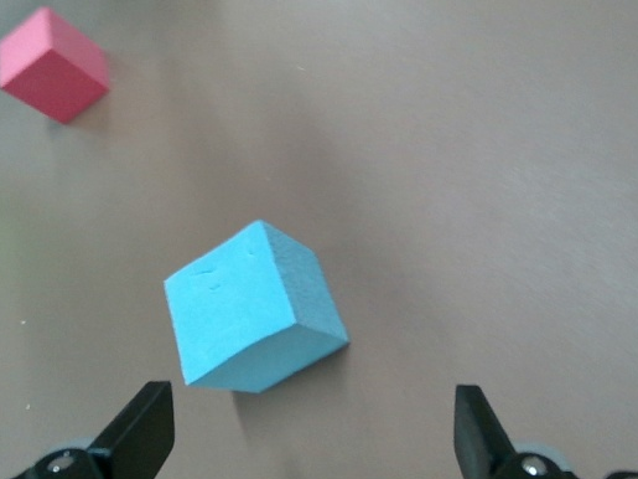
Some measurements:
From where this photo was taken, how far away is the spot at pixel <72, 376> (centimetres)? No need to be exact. Around 34 centimetres.
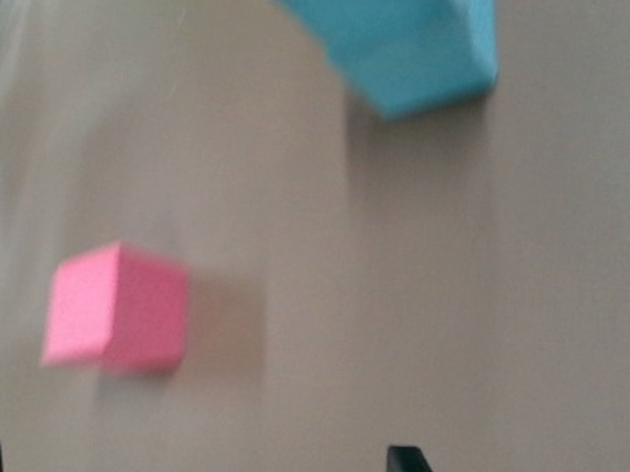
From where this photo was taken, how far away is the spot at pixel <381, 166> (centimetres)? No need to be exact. Around 35 centimetres.
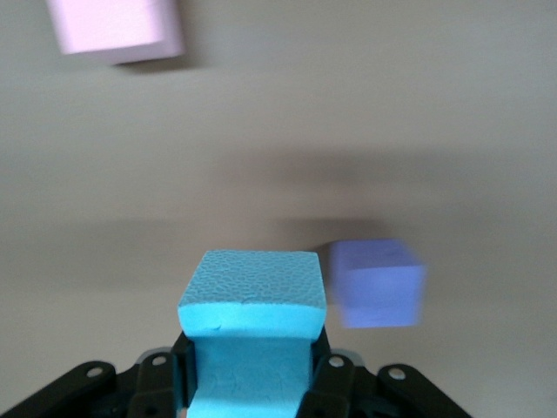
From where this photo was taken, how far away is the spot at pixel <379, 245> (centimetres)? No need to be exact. Around 32 centimetres.
